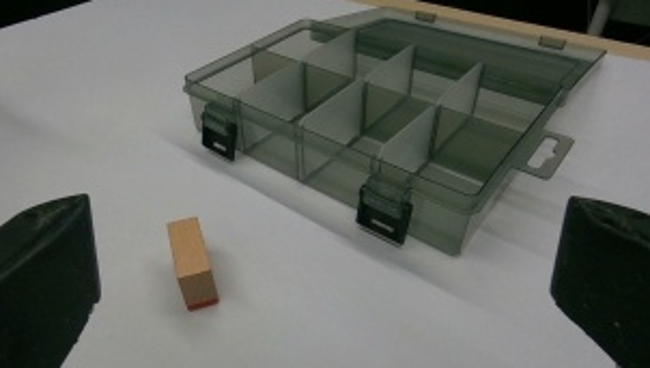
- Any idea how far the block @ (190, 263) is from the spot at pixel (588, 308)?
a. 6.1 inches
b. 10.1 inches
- a
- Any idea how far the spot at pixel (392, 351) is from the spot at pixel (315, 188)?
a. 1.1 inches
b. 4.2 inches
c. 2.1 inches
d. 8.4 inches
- b
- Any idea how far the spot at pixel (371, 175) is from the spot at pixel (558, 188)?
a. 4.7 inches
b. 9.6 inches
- a
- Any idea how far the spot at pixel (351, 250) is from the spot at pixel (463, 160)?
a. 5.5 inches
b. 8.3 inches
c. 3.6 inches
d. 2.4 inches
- c
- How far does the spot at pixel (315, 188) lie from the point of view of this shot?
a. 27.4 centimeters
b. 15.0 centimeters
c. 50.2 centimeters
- a
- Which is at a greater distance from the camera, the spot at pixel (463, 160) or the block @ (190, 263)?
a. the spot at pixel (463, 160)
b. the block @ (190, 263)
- a
